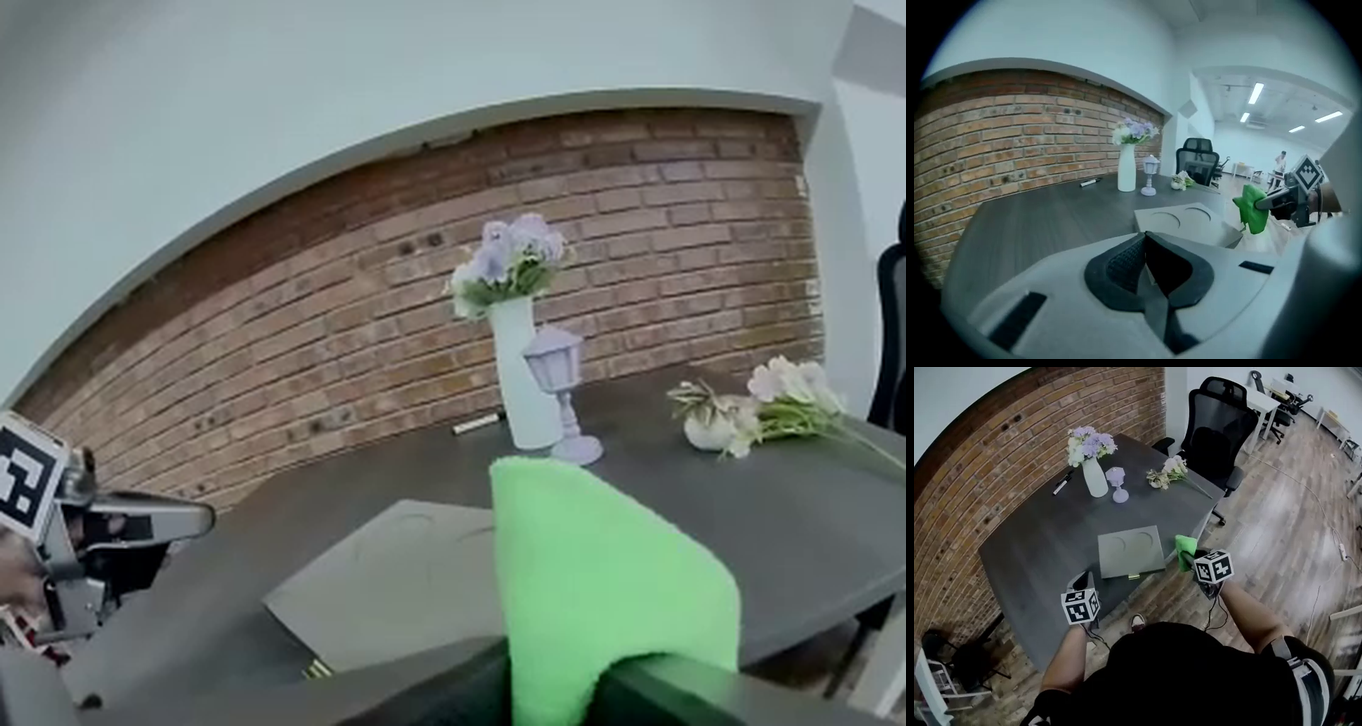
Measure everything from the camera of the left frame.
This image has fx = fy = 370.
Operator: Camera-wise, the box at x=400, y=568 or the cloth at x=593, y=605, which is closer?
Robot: the cloth
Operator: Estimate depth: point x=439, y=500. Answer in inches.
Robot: 19.4 inches
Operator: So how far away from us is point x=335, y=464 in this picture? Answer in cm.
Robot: 91.3 centimeters
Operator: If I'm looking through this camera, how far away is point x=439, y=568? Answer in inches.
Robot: 9.8 inches
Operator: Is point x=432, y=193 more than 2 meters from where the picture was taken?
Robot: no
